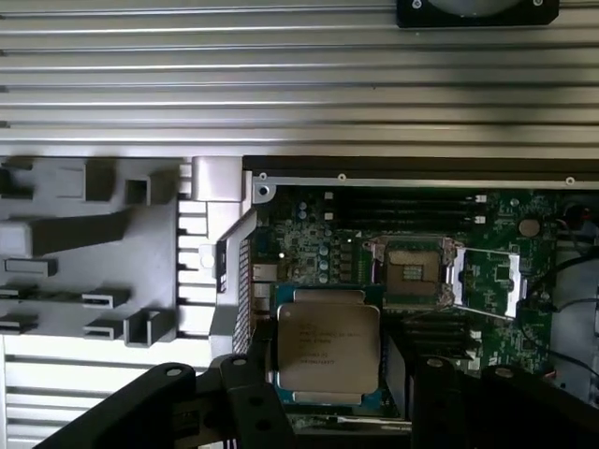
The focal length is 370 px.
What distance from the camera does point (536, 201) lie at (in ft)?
1.200

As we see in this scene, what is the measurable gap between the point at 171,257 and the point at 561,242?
416 mm

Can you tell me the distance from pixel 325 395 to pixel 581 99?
1.385 feet

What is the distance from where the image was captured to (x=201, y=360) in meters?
0.421

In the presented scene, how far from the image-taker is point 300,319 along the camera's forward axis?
0.449 ft

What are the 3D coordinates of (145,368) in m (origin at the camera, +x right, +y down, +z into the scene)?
(-0.180, 0.164, 0.430)

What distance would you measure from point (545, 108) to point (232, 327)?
1.257ft

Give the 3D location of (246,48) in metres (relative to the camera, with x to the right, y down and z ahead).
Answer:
(-0.057, -0.196, 0.397)

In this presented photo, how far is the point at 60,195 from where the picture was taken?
1.357 ft

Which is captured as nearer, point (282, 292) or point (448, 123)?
point (282, 292)

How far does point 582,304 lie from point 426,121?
0.254 metres

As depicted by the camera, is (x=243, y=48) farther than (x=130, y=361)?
No

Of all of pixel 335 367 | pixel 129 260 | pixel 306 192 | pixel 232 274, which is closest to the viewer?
pixel 335 367

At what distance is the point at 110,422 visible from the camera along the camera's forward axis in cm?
7.5

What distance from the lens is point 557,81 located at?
379 mm

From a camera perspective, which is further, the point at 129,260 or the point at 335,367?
the point at 129,260

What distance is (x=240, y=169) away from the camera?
0.234 meters

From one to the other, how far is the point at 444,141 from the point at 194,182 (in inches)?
10.91

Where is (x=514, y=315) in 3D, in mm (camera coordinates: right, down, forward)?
(192, 78, 325)

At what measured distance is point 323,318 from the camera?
0.137 m

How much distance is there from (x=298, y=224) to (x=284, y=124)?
110mm

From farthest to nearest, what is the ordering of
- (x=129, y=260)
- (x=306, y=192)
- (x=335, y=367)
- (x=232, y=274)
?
(x=129, y=260) > (x=306, y=192) > (x=232, y=274) > (x=335, y=367)

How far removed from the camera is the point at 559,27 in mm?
374
